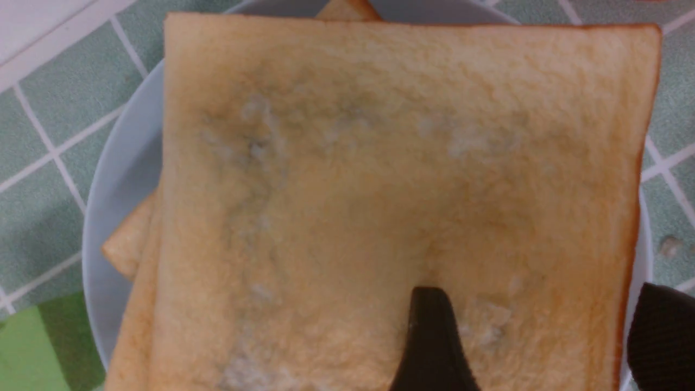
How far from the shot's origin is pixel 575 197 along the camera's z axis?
0.362 ft

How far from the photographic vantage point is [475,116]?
0.340 feet

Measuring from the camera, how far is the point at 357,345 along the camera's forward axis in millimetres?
106

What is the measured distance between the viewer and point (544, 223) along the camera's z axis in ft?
0.34

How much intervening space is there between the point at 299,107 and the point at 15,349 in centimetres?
13.2

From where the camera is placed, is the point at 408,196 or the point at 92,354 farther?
the point at 92,354

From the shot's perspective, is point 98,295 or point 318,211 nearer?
point 318,211

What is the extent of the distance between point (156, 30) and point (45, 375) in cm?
12.8

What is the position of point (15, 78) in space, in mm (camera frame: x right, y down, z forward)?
(-133, -49, 194)

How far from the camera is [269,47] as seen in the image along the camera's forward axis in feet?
0.36

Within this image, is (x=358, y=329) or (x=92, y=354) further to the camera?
(x=92, y=354)

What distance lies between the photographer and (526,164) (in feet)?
0.34

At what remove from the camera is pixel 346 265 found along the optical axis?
106 millimetres

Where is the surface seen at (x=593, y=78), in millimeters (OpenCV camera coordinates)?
(49, -25, 99)

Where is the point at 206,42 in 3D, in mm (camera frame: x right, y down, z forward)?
(-32, -35, 109)

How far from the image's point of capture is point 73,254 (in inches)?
7.59

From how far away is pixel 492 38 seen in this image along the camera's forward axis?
103 mm

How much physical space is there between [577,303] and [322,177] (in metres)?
0.06

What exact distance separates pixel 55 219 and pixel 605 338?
19.3cm

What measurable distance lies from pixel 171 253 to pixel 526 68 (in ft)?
0.28
